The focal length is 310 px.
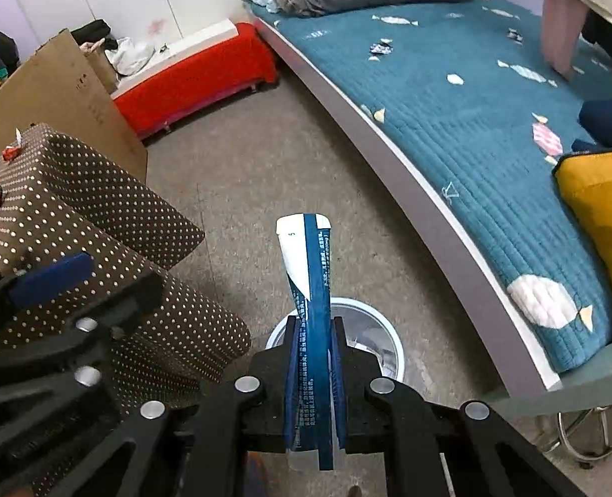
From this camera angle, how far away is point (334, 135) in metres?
1.16

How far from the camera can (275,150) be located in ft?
3.88

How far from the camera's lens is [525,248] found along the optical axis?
33.8 centimetres

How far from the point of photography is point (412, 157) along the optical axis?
0.49m

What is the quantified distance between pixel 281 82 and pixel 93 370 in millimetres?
1661

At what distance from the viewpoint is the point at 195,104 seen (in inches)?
53.14

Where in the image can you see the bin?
[377, 335]

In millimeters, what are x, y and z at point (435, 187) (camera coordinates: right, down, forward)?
(206, -97, 454)

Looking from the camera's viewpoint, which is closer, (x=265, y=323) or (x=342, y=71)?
(x=342, y=71)

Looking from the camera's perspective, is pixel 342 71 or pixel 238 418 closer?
pixel 238 418

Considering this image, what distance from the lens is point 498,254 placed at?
35.7 cm

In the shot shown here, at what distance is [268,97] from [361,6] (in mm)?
661

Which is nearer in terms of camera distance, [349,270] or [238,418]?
[238,418]

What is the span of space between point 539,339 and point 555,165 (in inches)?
12.37

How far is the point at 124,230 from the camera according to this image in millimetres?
401

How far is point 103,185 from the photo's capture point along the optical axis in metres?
0.35

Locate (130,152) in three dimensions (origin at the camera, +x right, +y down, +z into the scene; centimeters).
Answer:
(-81.4, -44.4, 121.4)

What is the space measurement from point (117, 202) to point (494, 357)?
62.5 centimetres
